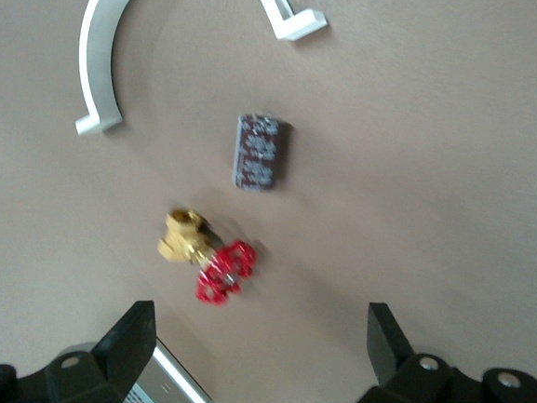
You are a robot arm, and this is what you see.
Does nudging the white curved clip on its left side, as the camera sees it, move it farther or closer, relative to the small dark patterned block at (258, 153)? Answer: closer
Which direction should a lid resting on the red knob be shifted in the image to cover the white curved clip instead, left or right? Answer: left
Suppose the image is rotated 180 degrees. Which of the small dark patterned block at (258, 153) or the red knob would end up nearer the top edge? Answer: the red knob
